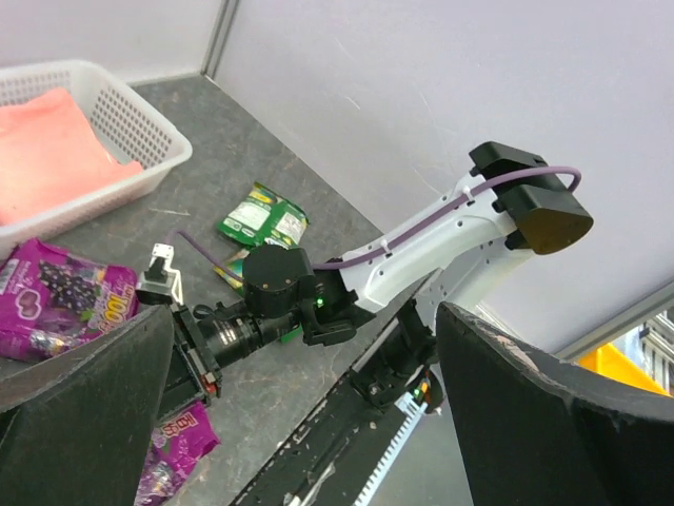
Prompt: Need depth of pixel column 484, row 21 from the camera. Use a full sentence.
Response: The z-distance from the camera to pixel column 484, row 21 is 76.7 centimeters.

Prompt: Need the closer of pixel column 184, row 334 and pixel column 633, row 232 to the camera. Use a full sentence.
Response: For pixel column 184, row 334 versus pixel column 633, row 232, closer to the camera is pixel column 184, row 334.

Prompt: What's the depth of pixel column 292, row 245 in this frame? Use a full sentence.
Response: The scene depth at pixel column 292, row 245 is 78.9 centimeters.

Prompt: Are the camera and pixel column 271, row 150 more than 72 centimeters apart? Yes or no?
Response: yes

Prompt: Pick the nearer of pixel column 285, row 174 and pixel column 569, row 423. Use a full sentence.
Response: Of pixel column 285, row 174 and pixel column 569, row 423, the camera is closer to pixel column 569, row 423.

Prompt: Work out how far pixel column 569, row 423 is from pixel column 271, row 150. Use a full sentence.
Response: A string stretched from pixel column 569, row 423 to pixel column 271, row 150 would measure 97.2 centimeters.

